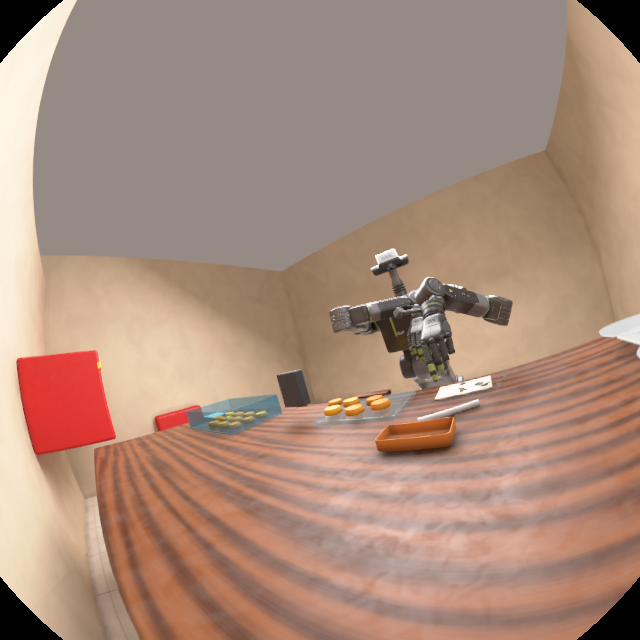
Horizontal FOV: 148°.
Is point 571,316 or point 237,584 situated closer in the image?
point 237,584

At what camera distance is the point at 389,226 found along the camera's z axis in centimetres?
348.4

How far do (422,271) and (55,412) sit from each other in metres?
4.05

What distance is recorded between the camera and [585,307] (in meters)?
1.86

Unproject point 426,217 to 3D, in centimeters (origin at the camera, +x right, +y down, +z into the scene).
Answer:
(153.9, -148.1, 313.7)

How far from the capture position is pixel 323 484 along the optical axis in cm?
38.3

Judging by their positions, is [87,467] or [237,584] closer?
[237,584]

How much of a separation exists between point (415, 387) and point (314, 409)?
2.83m

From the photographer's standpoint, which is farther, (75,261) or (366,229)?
(366,229)

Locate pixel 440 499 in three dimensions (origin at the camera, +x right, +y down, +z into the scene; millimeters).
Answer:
(161, 240, 242)

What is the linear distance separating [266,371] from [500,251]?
3.88 m

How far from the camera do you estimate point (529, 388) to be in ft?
1.44

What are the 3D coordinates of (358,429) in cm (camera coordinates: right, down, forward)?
(10.7, 30.5, 63.8)

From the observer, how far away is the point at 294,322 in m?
4.68

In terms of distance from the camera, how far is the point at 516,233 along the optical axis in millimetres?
2404

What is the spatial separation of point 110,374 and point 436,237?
445.2cm

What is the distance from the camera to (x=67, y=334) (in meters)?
1.65

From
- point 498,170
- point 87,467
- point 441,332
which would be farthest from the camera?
point 498,170

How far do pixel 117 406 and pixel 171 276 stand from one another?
1837mm

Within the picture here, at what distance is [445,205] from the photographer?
2950 millimetres

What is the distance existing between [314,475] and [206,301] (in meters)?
3.35

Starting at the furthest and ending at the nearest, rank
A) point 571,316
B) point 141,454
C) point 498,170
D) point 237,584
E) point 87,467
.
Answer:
point 498,170 → point 571,316 → point 87,467 → point 141,454 → point 237,584

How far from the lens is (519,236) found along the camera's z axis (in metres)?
2.38
